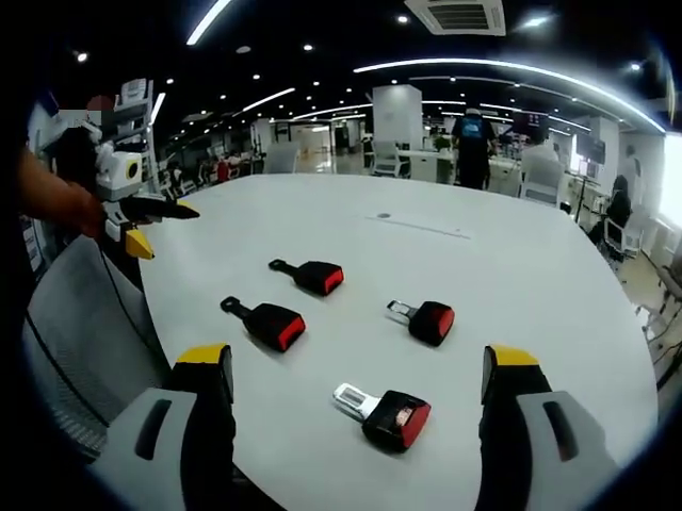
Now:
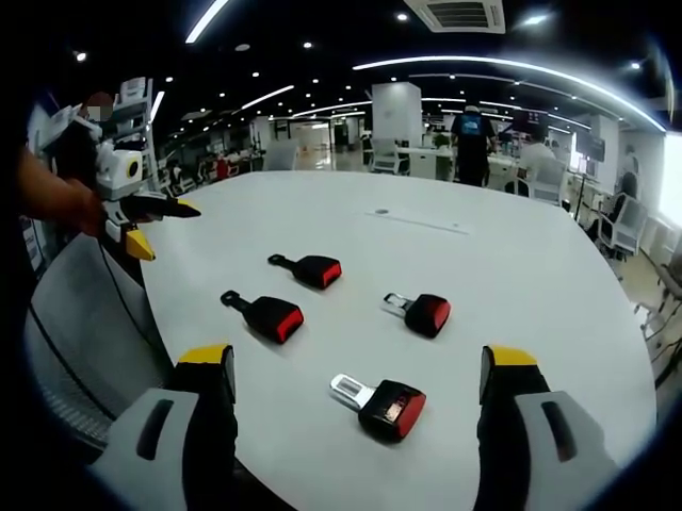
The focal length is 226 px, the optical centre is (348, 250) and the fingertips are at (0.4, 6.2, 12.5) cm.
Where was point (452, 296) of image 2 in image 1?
[455, 303]
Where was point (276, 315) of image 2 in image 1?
[277, 323]
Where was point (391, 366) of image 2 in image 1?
[394, 375]
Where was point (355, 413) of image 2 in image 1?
[359, 423]
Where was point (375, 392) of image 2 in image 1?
[379, 402]
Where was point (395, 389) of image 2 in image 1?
[400, 399]
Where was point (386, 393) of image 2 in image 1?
[390, 403]
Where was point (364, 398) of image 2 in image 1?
[369, 408]
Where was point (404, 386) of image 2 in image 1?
[408, 397]
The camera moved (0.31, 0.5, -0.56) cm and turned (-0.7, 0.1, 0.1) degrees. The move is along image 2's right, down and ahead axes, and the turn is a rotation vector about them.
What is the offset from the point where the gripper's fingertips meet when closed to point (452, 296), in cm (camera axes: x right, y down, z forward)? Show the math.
Same point in image 1: (455, 303)
Lens distortion: small
With the camera's turn undone = (455, 303) rotated by (0.7, -0.1, -0.1) degrees = (454, 300)
Disparity in y = 300 - 296 = 4 px, too small to triangulate
Estimated depth ~ 31.1 cm
Right of the camera ~ 15.8 cm
Down from the camera ~ 7.0 cm
Offset = (right, down, depth) - fingertips = (15.8, 7.0, 31.1) - (0.4, 6.2, 12.5) = (15.4, 0.8, 18.6) cm
If I closed now, would that point be between the fingertips? no
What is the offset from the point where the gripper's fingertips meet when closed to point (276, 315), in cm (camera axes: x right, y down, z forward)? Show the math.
Same point in image 1: (277, 323)
Lens distortion: small
With the camera's turn undone = (277, 323) rotated by (0.7, -0.1, -0.1) degrees = (277, 320)
Disparity in y = 320 - 315 = 5 px, too small to triangulate
Estimated depth ~ 25.5 cm
Right of the camera ~ -8.7 cm
Down from the camera ~ 7.9 cm
Offset = (right, down, depth) - fingertips = (-8.7, 7.9, 25.5) - (0.4, 6.2, 12.5) = (-9.1, 1.7, 13.0) cm
If I closed now, would that point be between the fingertips? no
